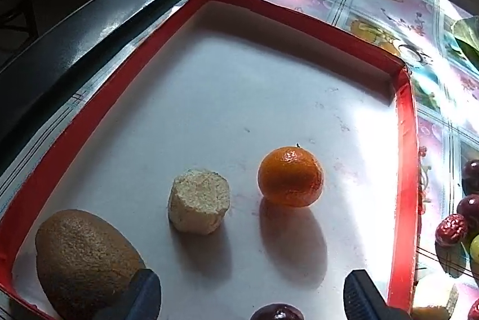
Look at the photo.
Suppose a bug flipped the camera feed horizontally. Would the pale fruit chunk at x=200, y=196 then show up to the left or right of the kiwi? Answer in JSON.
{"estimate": "left"}

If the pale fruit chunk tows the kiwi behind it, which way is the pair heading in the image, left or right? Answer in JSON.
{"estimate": "right"}

